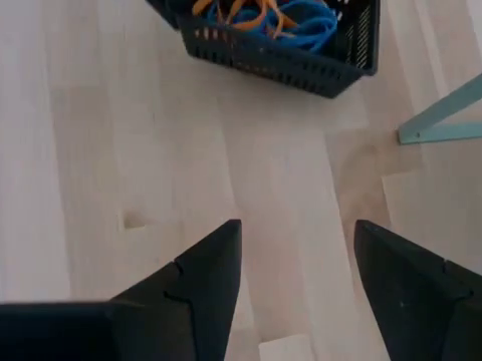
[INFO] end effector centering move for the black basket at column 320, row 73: 3 cm right / 4 cm up
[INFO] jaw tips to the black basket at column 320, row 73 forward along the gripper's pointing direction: 17 cm
